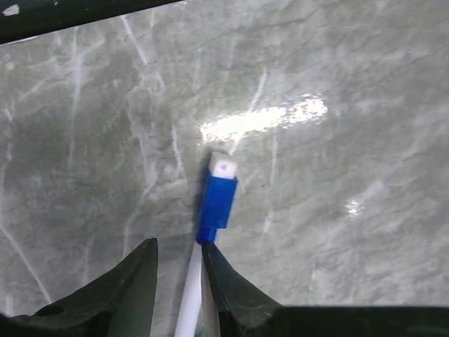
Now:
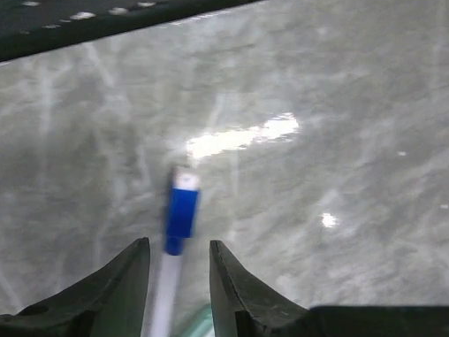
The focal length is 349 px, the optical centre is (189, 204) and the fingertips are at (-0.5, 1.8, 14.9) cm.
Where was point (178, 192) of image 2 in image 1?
[214, 180]
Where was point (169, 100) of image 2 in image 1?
[207, 80]
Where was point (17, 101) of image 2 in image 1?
[45, 78]
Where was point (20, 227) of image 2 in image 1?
[47, 212]
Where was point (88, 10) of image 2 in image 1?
out of view
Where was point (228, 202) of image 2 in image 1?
[265, 192]
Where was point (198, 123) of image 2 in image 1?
[237, 106]
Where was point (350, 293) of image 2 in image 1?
[387, 290]
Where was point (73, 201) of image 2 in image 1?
[102, 186]
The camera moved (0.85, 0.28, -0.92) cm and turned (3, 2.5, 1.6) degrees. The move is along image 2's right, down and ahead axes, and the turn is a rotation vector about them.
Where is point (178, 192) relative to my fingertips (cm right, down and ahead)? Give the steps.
Same point in image 1: (214, 180)
Lens distortion: small
Corrected for the turn = (214, 180) rotated by (-3, -2.5, -1.6) degrees = (198, 198)
Shift in x = 198 - 178 = 20 px
Pixels from centre = 198 - 189 = 9 px
Depth = (focal length * move right - pixels from centre * move ahead) / shift = (349 * 0.85 - 9 * (-0.92)) / 20 = (296.65 - (-8.28)) / 20 = 304.93 / 20 = 15.2 cm
Right of the camera = (x - centre x) * depth / focal length = (178 - 189) * 15.2 / 349 = -0.5 cm
Down from the camera = (y - centre y) * depth / focal length = (192 - 204) * 15.2 / 349 = -0.5 cm
Offset = (right, down, depth) - fingertips = (-0.5, -0.5, 15.2) - (-0.5, 1.8, 14.9) = (0.0, -2.3, 0.3) cm
Between the fingers? no
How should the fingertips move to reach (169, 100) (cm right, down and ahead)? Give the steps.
Same point in image 1: (207, 80)
Lens distortion: small
Corrected for the turn = (207, 80) rotated by (-3, -2.5, -1.6) degrees = (188, 100)
Shift in x = 188 - 169 = 19 px
Pixels from centre = 188 - 189 = -1 px
Depth = (focal length * move right - pixels from centre * move ahead) / shift = (349 * 0.85 - (-1) * (-0.92)) / 19 = (296.65 - 0.92) / 19 = 295.73 / 19 = 15.6 cm
Right of the camera = (x - centre x) * depth / focal length = (169 - 189) * 15.6 / 349 = -0.9 cm
Down from the camera = (y - centre y) * depth / focal length = (100 - 204) * 15.6 / 349 = -4.6 cm
Offset = (right, down, depth) - fingertips = (-0.9, -4.6, 15.6) - (-0.5, 1.8, 14.9) = (-0.4, -6.4, 0.7) cm
Between the fingers? no
